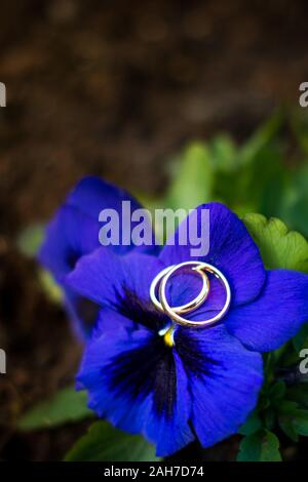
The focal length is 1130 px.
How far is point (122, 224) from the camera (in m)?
0.381
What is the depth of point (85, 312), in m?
0.428
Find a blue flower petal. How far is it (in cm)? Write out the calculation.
Pixel: (138, 385)
Endpoints: (98, 334), (184, 445)
Span in the image = √((184 − 98)² + (445 − 334)²) = 140 px
True span ≈ 4.4 cm
Distance from the camera = focal length × true span / span in the image = 1130 × 4.4 / 140 = 35.5 cm
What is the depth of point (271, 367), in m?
0.369
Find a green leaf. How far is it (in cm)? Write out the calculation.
Pixel: (110, 446)
Endpoints: (74, 445), (154, 448)
Span in the image = √((154 − 74)² + (448 − 445)²) = 80 px
True span ≈ 2.7 cm
Distance from the camera = focal length × true span / span in the image = 1130 × 2.7 / 80 = 38.1 cm
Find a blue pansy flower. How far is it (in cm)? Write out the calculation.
Pixel: (81, 240)
Endpoints: (79, 336), (93, 176)
Span in the image = √((93 − 79)² + (336 − 176)²) = 161 px
True span ≈ 5.8 cm
Distance from the camera = focal length × true span / span in the image = 1130 × 5.8 / 161 = 40.7 cm
